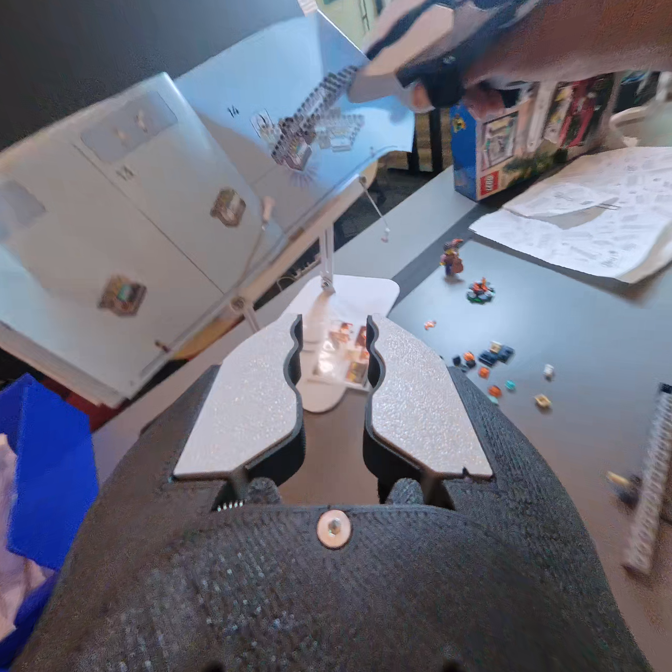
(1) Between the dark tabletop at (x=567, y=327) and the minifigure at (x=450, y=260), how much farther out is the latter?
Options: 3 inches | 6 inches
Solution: 3 inches
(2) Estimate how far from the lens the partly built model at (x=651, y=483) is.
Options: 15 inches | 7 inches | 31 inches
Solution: 7 inches
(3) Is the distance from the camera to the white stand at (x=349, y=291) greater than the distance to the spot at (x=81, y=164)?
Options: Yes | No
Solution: Yes
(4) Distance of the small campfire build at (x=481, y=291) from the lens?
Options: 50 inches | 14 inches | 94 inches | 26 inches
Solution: 14 inches
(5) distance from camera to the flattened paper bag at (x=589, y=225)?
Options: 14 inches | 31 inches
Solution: 14 inches
